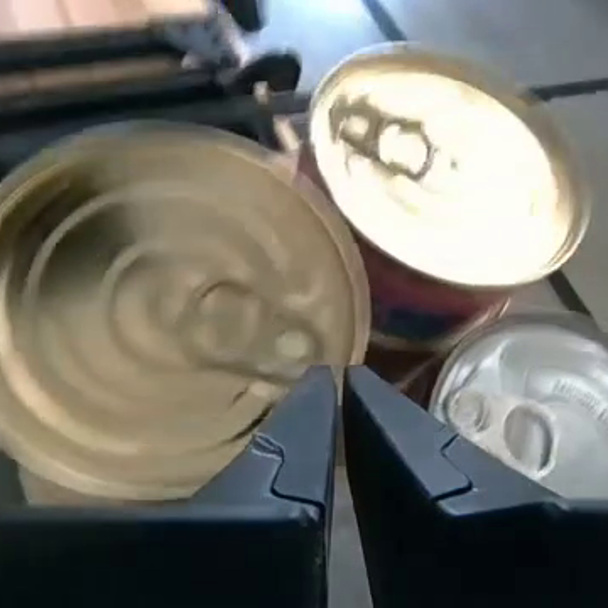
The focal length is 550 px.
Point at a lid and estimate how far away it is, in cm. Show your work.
Position in the image: (439, 149)
Edges: (319, 90), (575, 247)
Span in pixels = sqrt((575 - 319)**2 + (247 - 90)**2) = 300 px
True span ~ 9.5 cm
Depth = focal length * true span / span in pixels = 550 * 9.5 / 300 = 17.4 cm
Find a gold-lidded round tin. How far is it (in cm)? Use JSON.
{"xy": [154, 287], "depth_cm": 13.5}
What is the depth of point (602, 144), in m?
2.141
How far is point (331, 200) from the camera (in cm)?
16.2
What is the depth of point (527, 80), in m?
2.232
